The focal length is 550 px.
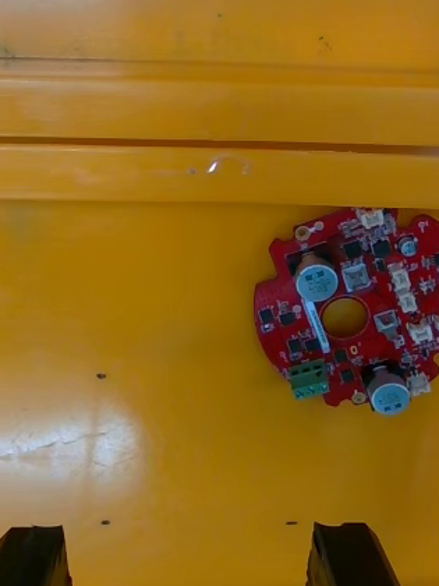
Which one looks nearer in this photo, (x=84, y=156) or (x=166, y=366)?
(x=84, y=156)

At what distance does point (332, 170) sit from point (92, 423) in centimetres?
16.1

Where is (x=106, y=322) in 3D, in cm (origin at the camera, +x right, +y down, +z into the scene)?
(-4.8, 1.3, 23.0)

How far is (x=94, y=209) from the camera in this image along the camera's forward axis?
210mm

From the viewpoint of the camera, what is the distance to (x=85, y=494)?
0.865ft

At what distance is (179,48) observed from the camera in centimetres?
19.3

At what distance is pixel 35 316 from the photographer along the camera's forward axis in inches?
8.86

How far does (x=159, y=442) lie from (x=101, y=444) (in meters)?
0.027

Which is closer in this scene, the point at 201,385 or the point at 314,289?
the point at 314,289

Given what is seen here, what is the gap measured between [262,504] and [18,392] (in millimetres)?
132

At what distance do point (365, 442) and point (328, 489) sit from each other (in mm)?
32

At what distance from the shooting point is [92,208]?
21.0 centimetres

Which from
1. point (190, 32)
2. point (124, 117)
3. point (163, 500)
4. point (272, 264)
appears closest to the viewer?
point (124, 117)

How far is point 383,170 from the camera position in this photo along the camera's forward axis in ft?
0.504

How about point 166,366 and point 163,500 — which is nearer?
point 166,366

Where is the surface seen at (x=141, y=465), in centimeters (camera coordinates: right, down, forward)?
(-3.7, 8.2, 26.0)

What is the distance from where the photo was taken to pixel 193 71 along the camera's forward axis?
19.5 centimetres

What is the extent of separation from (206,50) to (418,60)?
0.079 metres

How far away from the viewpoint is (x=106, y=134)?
14.2 centimetres

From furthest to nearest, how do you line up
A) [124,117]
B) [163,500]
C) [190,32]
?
[163,500], [190,32], [124,117]

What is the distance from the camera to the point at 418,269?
223 mm

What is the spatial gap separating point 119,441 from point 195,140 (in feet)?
0.522

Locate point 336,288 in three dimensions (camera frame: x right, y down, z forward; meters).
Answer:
(0.044, -0.002, 0.210)
